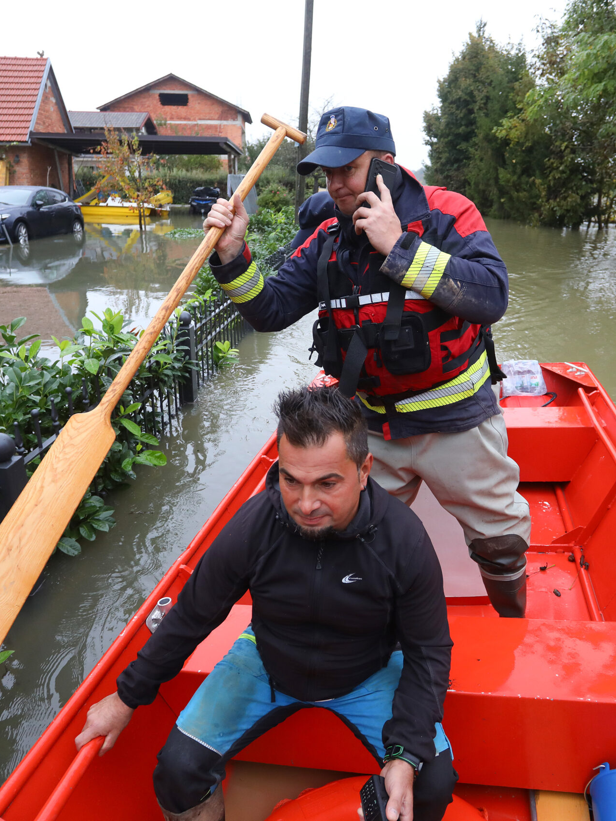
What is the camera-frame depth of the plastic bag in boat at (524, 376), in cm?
416.0
